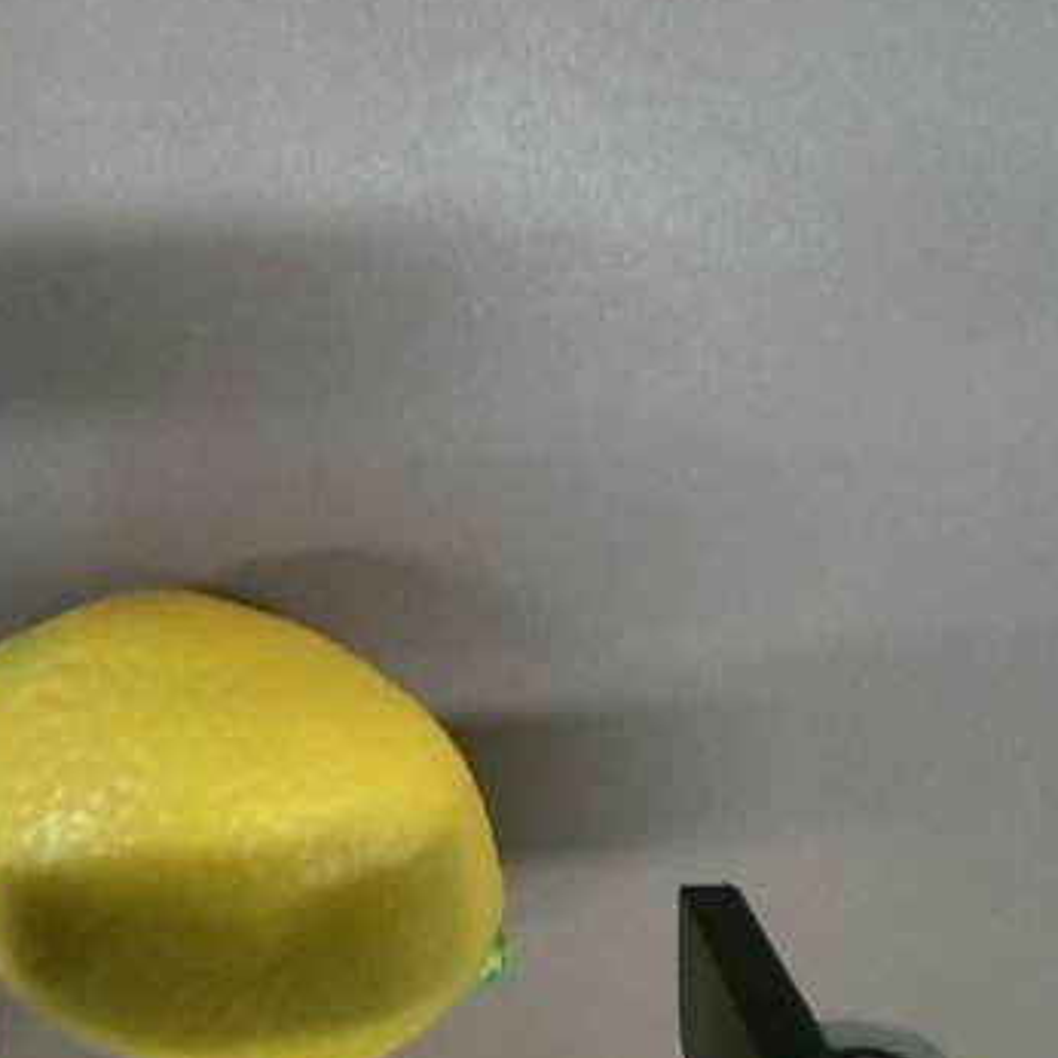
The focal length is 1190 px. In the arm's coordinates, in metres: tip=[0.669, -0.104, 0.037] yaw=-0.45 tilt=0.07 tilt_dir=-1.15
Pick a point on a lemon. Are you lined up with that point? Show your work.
Lemon: at (218, 845)
Spot straight below the gripper: (333, 903)
Gap right in the picture ≈ -0.014 m
Gap up in the picture ≈ 0.014 m
Picture right, in the arm's axes = (cos(yaw), sin(yaw)) = (cos(-0.45), sin(-0.45)) = (0.900, -0.435)
Picture up, in the arm's axes = (-sin(yaw), cos(yaw)) = (0.435, 0.900)
Move = gap right × picture right + gap up × picture up = -0.014 × (0.900, -0.435) + 0.014 × (0.435, 0.900) = (-0.007, 0.019) m
Goal = tip + move = (0.669, -0.104) + (-0.007, 0.019) = (0.662, -0.085) m
Distance to move = √((-0.007)² + 0.019²) = 0.02025 m
Lined up (within 0.02 m)? 0.02025 ≥ 0.02, so no
